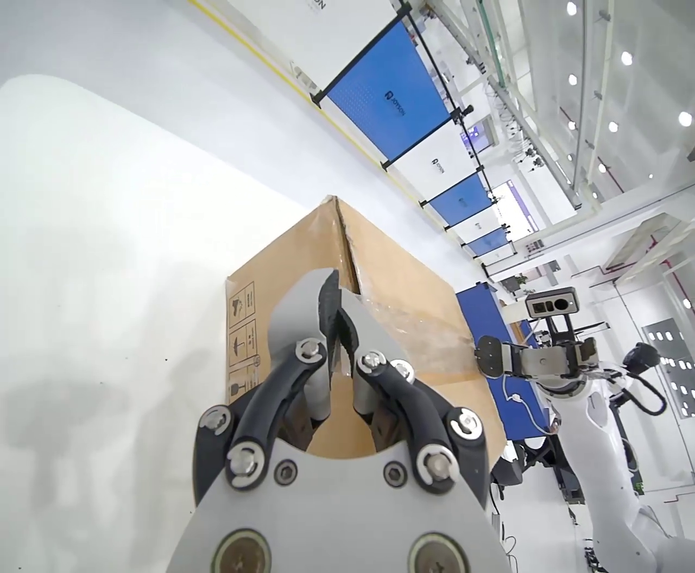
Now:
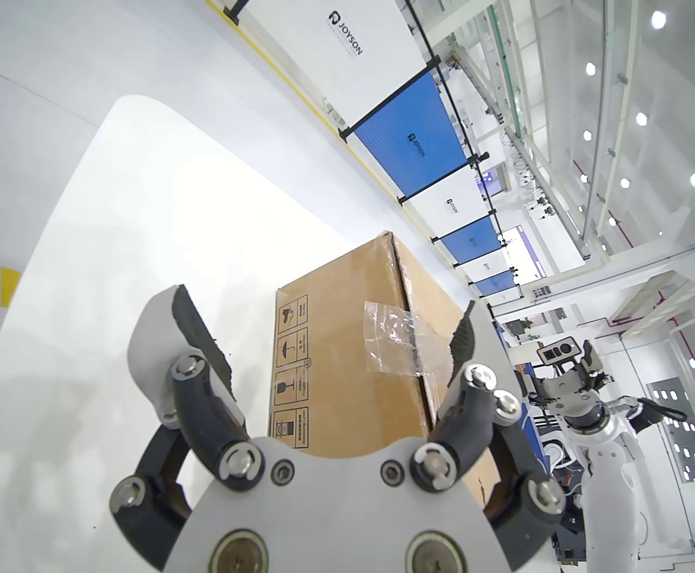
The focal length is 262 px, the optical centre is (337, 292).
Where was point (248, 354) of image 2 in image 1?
[194, 356]
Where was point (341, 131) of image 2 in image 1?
[313, 96]
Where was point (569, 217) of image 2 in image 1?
[558, 167]
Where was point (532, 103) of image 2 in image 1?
[514, 49]
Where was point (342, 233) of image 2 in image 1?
hidden
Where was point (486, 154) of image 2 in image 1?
[470, 107]
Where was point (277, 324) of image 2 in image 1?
[228, 318]
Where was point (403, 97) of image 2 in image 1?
[376, 52]
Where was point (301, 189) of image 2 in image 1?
[276, 163]
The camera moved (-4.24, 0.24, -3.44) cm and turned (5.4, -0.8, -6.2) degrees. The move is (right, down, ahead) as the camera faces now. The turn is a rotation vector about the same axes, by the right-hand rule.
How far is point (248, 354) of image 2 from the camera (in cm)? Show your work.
Same point in image 1: (194, 356)
Lens distortion: small
With the camera's turn undone = (194, 356) rotated by (-5.4, 0.8, 6.2) degrees = (188, 366)
Shift in x = 188 − 248 = -60 px
Pixels from centre = 188 − 337 = -149 px
Depth = (focal length × move right − pixels from centre × move ahead) ÷ shift = (262 × (-4.24) − (-149) × (-3.44)) ÷ (-60) = (-1110.88 − 512.56) ÷ (-60) = -1623.44 ÷ (-60) = 27.1 cm
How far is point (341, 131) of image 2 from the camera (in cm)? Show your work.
Same point in image 1: (313, 96)
Lens distortion: small
With the camera's turn undone = (313, 96) rotated by (-5.4, 0.8, 6.2) degrees = (337, 131)
Shift in x = 337 − 341 = -4 px, too small to triangulate
Depth by eye ≈ 292.2 cm
